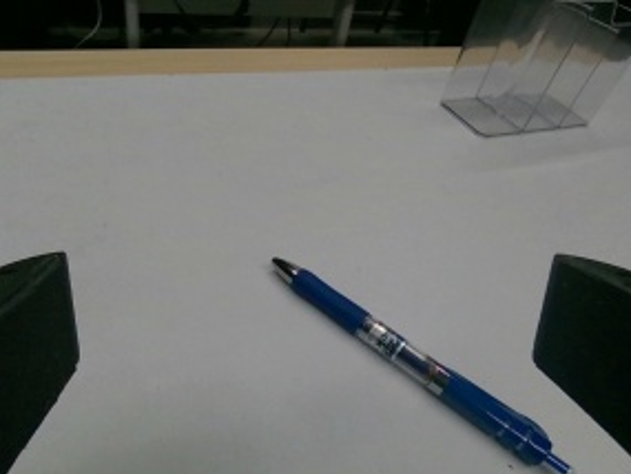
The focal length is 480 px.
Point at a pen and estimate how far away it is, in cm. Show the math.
Position in the image: (497, 419)
Edge pixels: (282, 259), (570, 472)
Apparent span = √((570 - 282)² + (472 - 259)²) = 358 px
True span ≈ 14.8 cm
Depth = focal length × true span / apparent span = 480 × 14.8 / 358 = 19.8 cm
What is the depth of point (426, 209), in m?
0.299
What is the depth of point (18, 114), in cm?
30.9
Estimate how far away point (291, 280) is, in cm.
23.3
